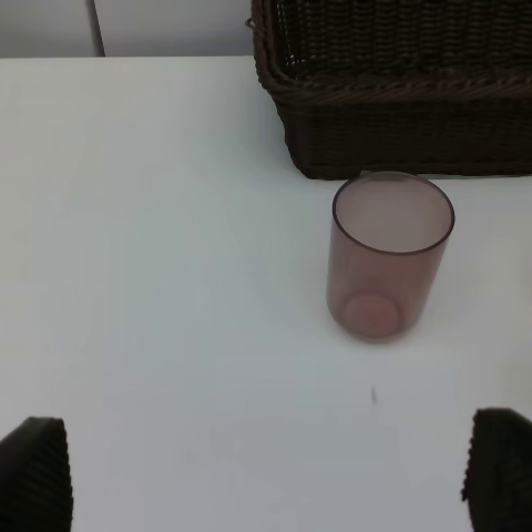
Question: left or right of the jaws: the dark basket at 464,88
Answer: right

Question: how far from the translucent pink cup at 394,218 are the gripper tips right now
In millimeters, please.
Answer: 301 mm

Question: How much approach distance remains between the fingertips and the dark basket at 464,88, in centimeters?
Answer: 36 cm

